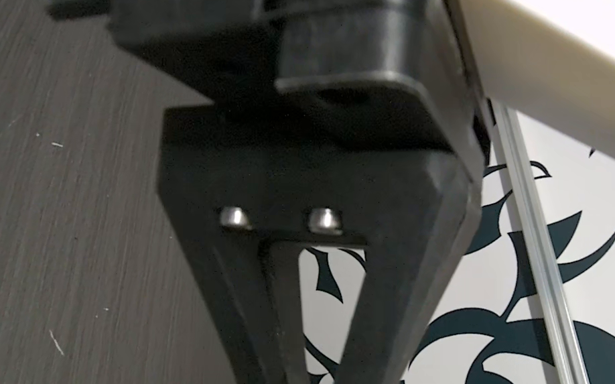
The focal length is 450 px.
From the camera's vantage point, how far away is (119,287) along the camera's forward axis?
0.514 metres

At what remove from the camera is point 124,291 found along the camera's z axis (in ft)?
1.691

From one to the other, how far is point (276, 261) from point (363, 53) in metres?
0.070

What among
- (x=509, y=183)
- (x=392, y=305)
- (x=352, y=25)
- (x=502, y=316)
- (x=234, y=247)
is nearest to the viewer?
(x=352, y=25)

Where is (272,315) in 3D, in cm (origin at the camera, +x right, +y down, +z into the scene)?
(-0.8, 2.8, 11.0)

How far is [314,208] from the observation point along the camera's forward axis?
9.2 cm

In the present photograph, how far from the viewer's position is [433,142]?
0.078m

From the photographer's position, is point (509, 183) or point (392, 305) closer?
point (392, 305)

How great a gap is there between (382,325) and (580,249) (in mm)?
563

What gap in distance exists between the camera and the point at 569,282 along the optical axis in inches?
20.59

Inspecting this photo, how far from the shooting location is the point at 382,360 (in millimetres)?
88

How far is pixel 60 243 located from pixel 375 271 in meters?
0.468

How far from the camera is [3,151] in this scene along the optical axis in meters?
0.476

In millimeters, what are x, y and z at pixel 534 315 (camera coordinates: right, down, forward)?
(296, 152, 534)

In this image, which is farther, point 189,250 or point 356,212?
point 189,250

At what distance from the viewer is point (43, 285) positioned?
0.455m

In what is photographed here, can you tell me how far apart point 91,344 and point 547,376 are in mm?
506

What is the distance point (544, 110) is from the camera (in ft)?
0.310

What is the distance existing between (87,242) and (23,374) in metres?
0.134

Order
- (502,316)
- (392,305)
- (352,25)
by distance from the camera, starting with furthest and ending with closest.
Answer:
(502,316) → (392,305) → (352,25)

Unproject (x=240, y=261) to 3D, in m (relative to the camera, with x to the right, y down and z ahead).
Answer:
(-0.015, 0.016, 0.107)

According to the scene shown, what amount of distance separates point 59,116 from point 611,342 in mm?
654
